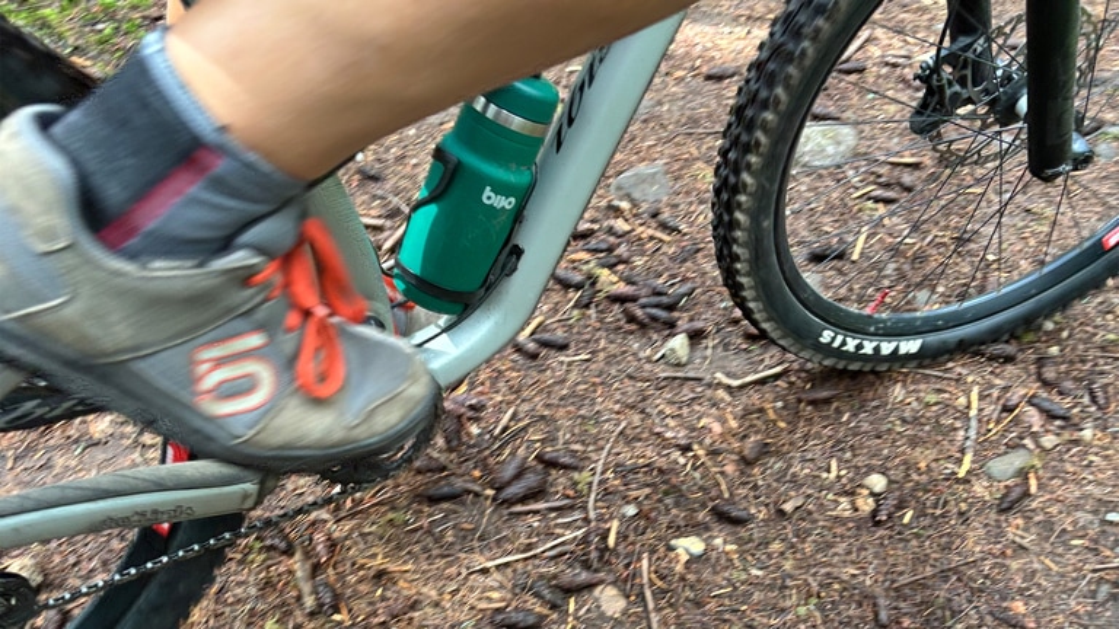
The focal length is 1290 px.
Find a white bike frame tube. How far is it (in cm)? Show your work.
Location: (557, 197)
Opposite edges: (449, 383), (679, 13)
Apparent size = √((679 - 449)² + (383 - 13)²) = 436 px
Physical size ≈ 29.1 cm
Depth = focal length · physical size / apparent size = 1290 · 29.1 / 436 = 86.1 cm
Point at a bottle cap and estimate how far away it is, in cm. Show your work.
Location: (520, 105)
Opposite edges: (471, 105), (558, 104)
Apparent size = √((558 - 471)² + (105 - 104)²) = 87 px
Physical size ≈ 5.6 cm
Depth = focal length · physical size / apparent size = 1290 · 5.6 / 87 = 83.0 cm
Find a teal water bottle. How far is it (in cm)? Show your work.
Location: (472, 197)
Opposite edges: (420, 305), (531, 77)
Apparent size = √((531 - 420)² + (305 - 77)²) = 254 px
Physical size ≈ 16.8 cm
Depth = focal length · physical size / apparent size = 1290 · 16.8 / 254 = 85.3 cm
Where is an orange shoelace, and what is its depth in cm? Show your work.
Location: (315, 306)
Opposite edges: (306, 220), (325, 398)
Apparent size = √((325 - 306)² + (398 - 220)²) = 179 px
Physical size ≈ 10.2 cm
Depth = focal length · physical size / apparent size = 1290 · 10.2 / 179 = 73.5 cm
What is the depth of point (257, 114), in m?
0.62
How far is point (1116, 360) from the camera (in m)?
1.10
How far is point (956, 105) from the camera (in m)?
1.06
